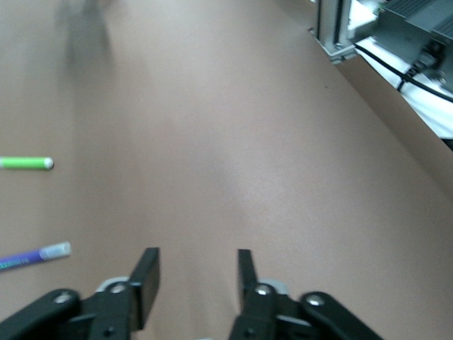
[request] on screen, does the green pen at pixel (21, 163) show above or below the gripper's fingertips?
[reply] Above
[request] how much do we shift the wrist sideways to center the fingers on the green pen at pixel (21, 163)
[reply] Left: 30.3 centimetres
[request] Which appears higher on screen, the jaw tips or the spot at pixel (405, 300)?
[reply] The jaw tips
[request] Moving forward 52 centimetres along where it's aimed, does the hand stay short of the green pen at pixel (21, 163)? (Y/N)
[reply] N
